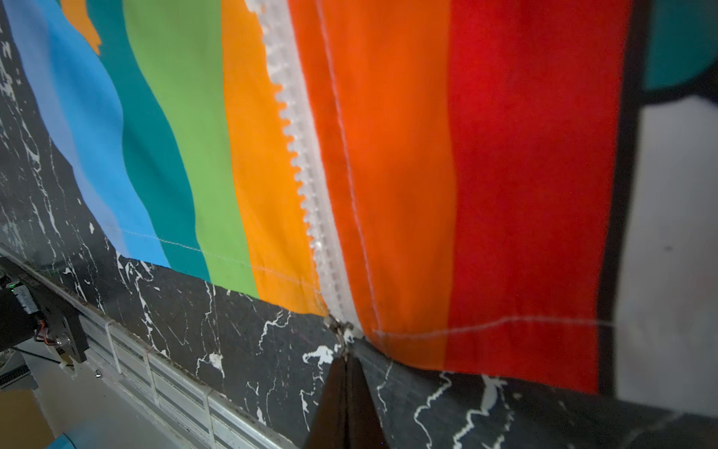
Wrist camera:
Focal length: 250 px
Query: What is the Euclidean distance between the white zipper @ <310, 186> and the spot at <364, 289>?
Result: I get 3.9 centimeters.
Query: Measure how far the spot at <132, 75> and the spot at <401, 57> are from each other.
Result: I'd say 11.6 centimeters.
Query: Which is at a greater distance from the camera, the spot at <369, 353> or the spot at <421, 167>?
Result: the spot at <369, 353>
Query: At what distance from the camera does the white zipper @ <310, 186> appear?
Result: Estimated at 8.3 centimeters.
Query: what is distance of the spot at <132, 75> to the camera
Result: It's about 10.7 centimeters away.
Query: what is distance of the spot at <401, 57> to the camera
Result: About 6.1 centimeters from the camera.
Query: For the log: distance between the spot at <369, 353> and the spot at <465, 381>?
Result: My estimate is 3.7 centimeters.
